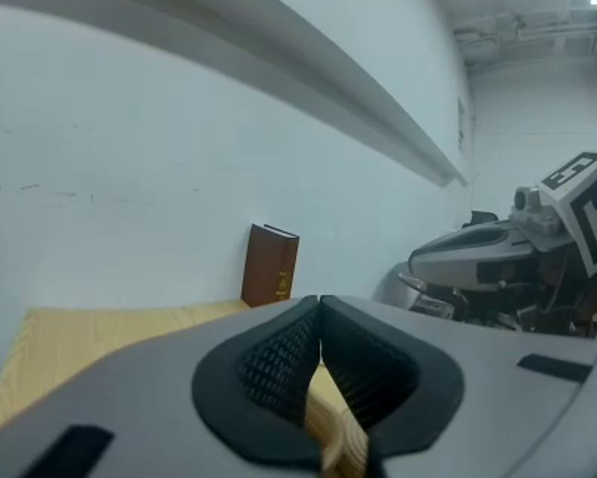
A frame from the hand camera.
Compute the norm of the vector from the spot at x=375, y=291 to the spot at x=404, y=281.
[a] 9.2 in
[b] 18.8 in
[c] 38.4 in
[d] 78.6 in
a
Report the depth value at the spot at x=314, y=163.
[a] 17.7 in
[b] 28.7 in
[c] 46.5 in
b
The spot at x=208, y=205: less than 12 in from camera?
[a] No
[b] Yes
a
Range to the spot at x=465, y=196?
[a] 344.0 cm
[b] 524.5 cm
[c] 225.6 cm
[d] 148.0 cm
c
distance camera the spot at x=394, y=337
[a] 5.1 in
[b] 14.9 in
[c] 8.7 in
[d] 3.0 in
d
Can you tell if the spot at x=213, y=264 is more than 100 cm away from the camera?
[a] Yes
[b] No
b
